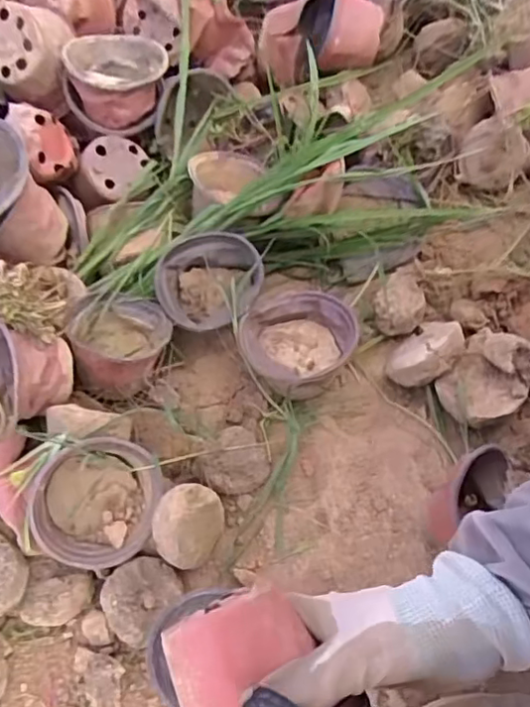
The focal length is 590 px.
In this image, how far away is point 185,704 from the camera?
0.938 ft

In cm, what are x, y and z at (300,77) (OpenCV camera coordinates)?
(4.5, -35.8, 87.1)

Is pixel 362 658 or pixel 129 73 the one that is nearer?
pixel 362 658

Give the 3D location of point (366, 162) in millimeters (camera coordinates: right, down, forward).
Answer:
(107, -194, 676)

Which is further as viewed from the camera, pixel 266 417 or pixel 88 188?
pixel 88 188

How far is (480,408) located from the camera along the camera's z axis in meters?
0.548

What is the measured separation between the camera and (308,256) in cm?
68.4

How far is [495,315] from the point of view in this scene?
2.064 feet

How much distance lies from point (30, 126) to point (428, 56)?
1.690 feet

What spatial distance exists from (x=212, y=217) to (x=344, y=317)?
6.63 inches

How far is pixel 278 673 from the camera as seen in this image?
274 millimetres

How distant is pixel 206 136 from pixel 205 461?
382 millimetres

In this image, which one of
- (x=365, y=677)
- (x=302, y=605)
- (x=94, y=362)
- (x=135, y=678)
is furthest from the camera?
(x=94, y=362)

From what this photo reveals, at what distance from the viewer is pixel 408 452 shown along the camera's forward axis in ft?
1.849

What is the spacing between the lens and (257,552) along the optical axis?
1.682 feet

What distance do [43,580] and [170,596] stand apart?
0.114 meters

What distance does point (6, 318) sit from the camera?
1.598 feet

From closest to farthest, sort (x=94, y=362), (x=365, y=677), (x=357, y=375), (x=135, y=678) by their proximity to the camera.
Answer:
(x=365, y=677) → (x=135, y=678) → (x=94, y=362) → (x=357, y=375)

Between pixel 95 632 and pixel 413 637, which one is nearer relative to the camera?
pixel 413 637

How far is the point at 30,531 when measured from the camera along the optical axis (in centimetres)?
45.7

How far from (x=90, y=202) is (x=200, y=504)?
1.257ft

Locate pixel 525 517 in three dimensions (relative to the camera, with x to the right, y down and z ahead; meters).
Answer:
(0.130, 0.084, 0.291)

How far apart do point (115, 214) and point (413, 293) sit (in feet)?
1.057
